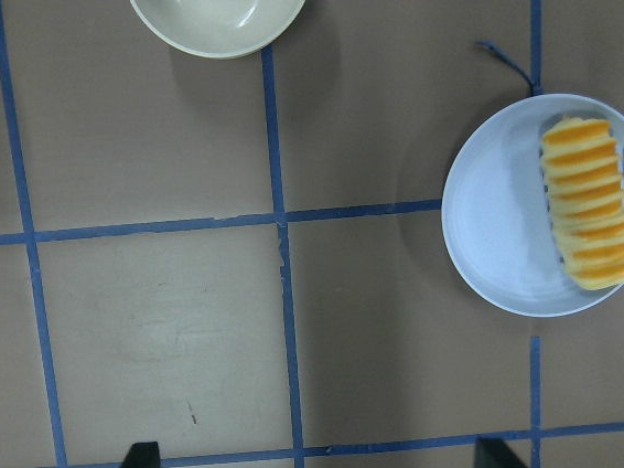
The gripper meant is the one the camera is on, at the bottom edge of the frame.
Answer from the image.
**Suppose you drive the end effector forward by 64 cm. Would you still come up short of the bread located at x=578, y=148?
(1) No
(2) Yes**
1

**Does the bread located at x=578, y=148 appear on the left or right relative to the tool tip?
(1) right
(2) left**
1

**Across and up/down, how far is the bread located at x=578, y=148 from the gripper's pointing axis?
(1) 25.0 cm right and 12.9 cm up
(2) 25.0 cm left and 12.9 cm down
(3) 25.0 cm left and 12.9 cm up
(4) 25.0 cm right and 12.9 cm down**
1

